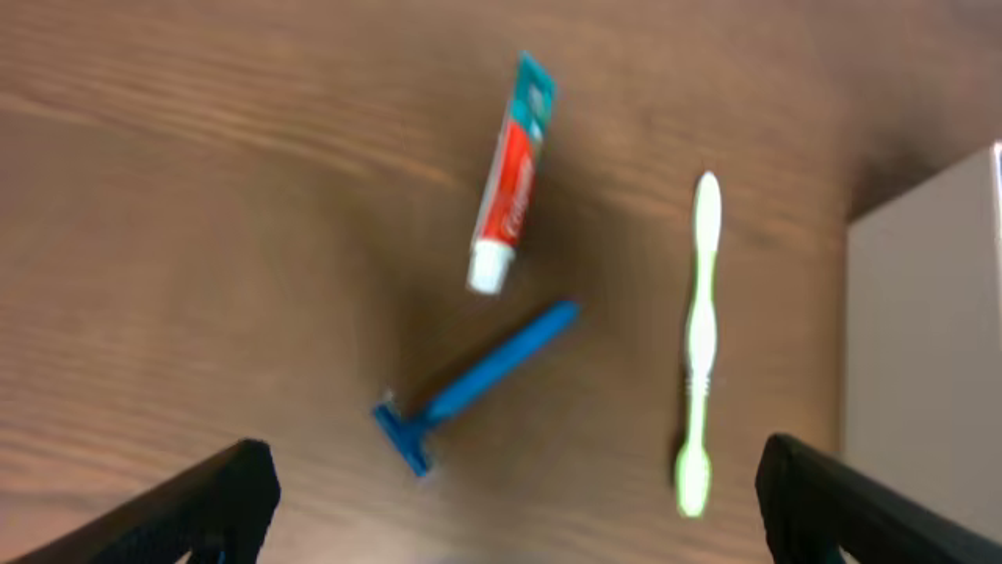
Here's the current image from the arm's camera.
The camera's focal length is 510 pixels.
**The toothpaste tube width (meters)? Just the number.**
0.023

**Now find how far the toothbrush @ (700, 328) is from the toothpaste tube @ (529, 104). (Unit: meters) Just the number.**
0.160

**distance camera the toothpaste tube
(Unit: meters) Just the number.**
0.296

